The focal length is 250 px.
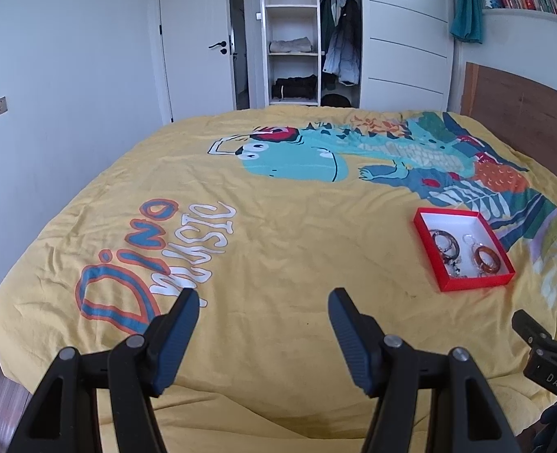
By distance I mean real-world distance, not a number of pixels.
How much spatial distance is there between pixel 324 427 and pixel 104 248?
523 mm

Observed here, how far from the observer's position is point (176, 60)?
1782mm

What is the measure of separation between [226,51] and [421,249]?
6.234 feet

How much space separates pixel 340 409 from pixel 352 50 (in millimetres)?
1834

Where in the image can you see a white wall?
(24, 115)

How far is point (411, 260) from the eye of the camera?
42.6cm

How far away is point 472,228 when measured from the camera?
485mm

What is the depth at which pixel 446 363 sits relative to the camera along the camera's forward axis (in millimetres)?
66

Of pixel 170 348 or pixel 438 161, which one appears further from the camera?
pixel 438 161

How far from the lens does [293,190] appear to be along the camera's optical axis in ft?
2.00

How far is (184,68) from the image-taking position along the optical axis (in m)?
1.79

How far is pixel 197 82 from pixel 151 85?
54.9 centimetres

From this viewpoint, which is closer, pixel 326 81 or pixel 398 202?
pixel 398 202

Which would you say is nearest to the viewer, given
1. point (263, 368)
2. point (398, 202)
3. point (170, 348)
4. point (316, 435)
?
point (170, 348)

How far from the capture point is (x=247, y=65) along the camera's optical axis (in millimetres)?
1851

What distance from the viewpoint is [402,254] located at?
440mm

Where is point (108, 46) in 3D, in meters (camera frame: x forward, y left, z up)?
(1.228, 1.306, 1.427)

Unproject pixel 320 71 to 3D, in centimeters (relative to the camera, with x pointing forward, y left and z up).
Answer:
(147.5, -30.1, 107.0)
